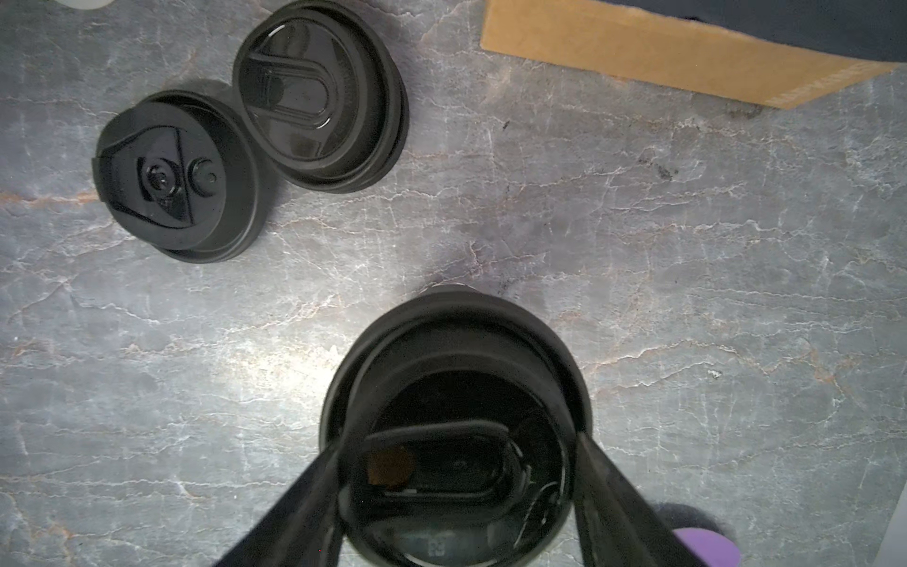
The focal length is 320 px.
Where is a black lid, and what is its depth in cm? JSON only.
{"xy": [316, 75], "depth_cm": 16.1}
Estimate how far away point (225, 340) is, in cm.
20.7
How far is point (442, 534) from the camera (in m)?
0.089
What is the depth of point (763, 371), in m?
0.231
